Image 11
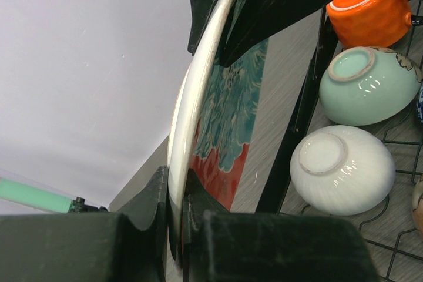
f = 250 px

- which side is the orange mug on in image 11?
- right
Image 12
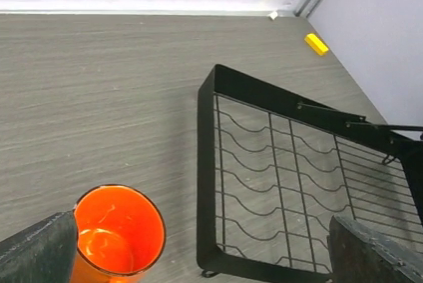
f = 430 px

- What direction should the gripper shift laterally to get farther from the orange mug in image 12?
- right
